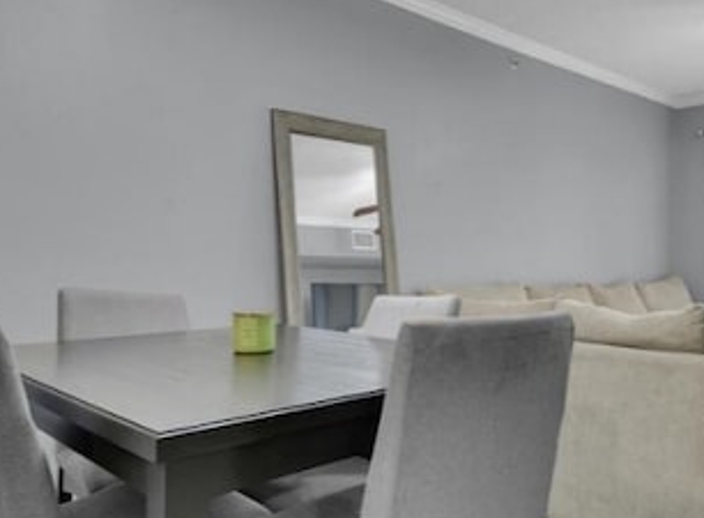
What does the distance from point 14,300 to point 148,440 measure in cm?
169

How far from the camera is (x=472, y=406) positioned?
38.4 inches

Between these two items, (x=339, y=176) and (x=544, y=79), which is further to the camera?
(x=544, y=79)

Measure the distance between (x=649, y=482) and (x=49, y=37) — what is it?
259 cm

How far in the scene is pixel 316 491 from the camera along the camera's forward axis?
1.56 m

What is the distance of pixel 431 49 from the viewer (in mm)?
3681

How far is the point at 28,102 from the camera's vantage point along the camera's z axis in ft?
8.10

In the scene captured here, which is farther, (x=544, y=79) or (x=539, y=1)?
(x=544, y=79)

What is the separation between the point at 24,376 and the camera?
4.61ft

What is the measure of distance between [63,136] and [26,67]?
0.24m

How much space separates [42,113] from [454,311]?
1.60m

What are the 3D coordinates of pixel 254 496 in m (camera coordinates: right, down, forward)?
(-0.20, 0.53, 1.59)

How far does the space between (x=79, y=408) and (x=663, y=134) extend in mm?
5448

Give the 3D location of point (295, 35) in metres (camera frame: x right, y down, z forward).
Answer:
(-0.23, -1.02, 3.14)

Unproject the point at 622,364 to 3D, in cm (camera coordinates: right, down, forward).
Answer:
(98, 38, 233)

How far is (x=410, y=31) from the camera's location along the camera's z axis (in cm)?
359

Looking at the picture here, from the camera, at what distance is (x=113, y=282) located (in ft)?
8.66

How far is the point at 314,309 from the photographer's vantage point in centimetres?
316

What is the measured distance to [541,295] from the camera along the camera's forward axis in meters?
3.94

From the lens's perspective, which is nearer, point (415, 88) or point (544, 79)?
point (415, 88)

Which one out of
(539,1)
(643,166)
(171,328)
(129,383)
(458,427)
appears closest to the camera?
(458,427)

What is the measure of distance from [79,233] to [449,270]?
75.4 inches

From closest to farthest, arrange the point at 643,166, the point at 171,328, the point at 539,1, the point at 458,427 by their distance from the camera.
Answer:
the point at 458,427 < the point at 171,328 < the point at 539,1 < the point at 643,166
